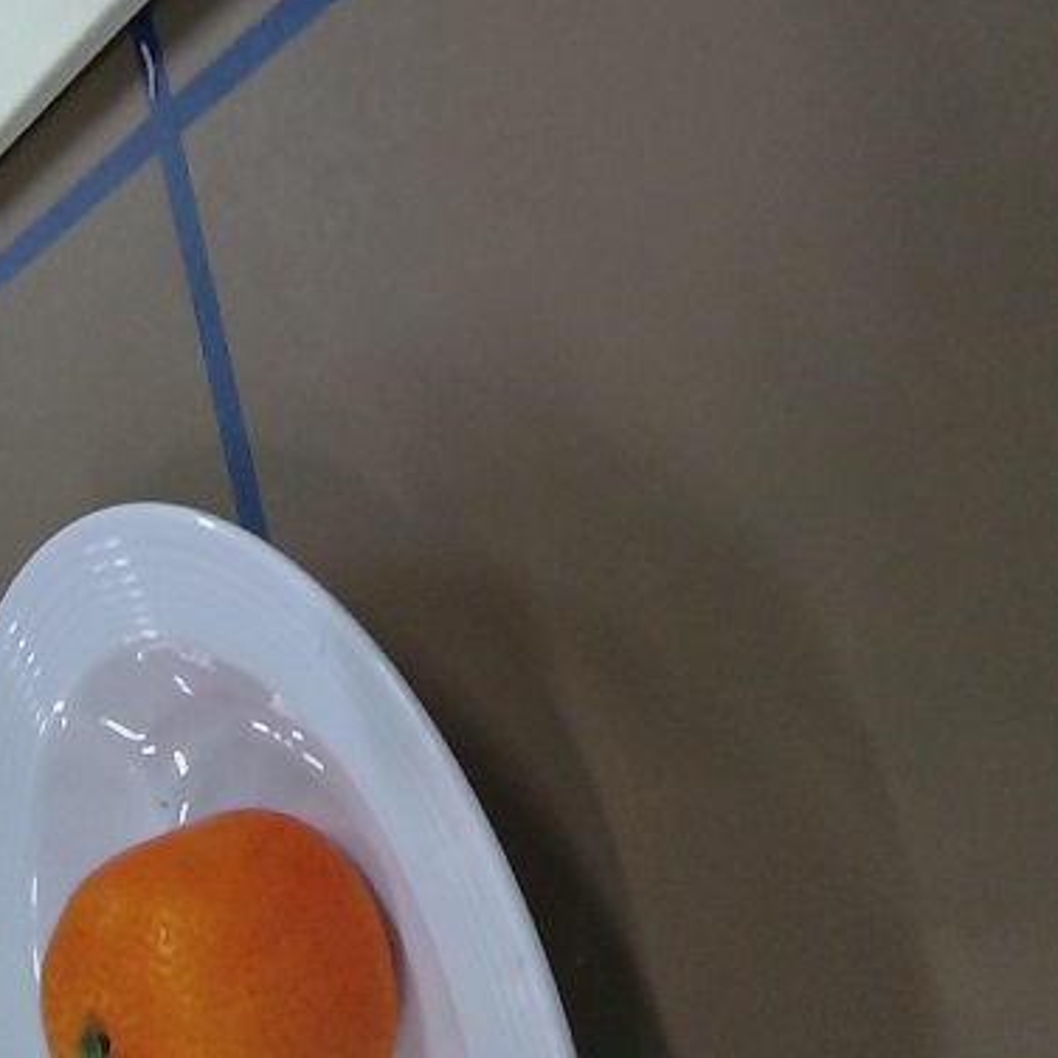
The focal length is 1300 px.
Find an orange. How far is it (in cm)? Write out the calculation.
Location: (226, 938)
Edges: (54, 934), (386, 934)
Span in the image = 386 - 54 = 332 px
Physical span ≈ 6.2 cm
Depth = focal length * physical span / span in the image = 1300 * 6.2 / 332 = 24.3 cm
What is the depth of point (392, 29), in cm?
26.5
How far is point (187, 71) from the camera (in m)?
0.320
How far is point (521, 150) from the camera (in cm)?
24.1
